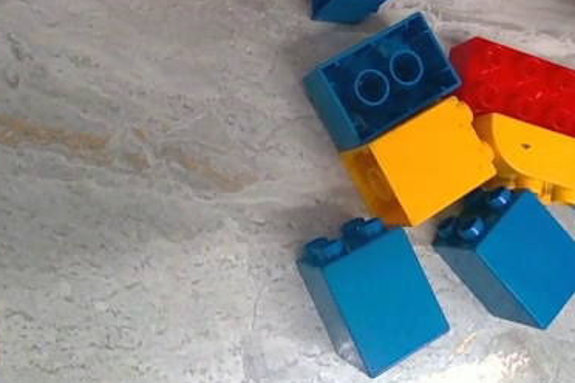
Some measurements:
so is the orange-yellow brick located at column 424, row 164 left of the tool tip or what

No

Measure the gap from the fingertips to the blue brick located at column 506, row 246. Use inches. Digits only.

5.5

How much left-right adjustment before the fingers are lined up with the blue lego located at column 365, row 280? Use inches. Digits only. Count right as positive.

+0.9

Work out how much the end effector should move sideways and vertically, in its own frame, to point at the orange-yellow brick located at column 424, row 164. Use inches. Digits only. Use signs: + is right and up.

[+1.8, -1.4]

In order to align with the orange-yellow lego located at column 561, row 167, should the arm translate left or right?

right

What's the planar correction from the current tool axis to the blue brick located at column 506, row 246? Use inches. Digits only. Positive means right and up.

[+2.9, -2.5]

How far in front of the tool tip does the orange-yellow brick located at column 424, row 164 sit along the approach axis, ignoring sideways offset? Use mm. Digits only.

110

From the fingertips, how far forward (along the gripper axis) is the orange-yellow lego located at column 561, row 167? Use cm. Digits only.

12.2

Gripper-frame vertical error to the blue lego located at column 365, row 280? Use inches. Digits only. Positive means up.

-2.5

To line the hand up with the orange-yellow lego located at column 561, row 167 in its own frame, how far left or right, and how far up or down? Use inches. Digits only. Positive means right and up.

[+3.9, -1.7]

